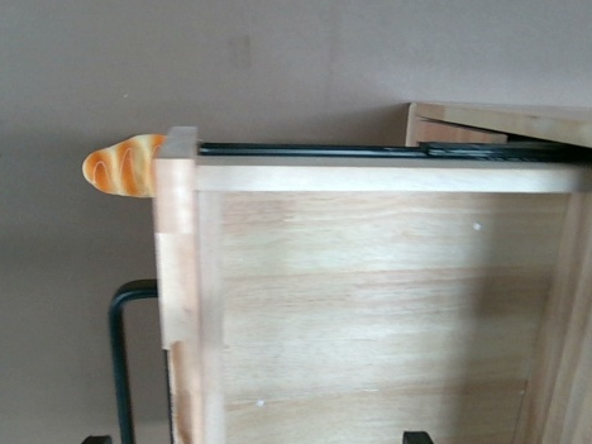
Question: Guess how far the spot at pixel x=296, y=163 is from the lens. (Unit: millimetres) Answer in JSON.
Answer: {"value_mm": 261}

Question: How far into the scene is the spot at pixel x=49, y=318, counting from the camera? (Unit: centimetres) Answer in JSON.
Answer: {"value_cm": 53}

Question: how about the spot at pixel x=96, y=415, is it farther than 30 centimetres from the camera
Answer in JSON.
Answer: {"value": true}

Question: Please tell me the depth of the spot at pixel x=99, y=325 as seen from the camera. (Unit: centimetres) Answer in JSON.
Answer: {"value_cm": 55}

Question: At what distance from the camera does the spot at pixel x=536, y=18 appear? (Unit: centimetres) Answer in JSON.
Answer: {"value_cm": 55}

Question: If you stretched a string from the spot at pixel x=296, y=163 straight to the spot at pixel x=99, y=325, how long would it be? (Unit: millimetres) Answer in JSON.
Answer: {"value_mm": 392}

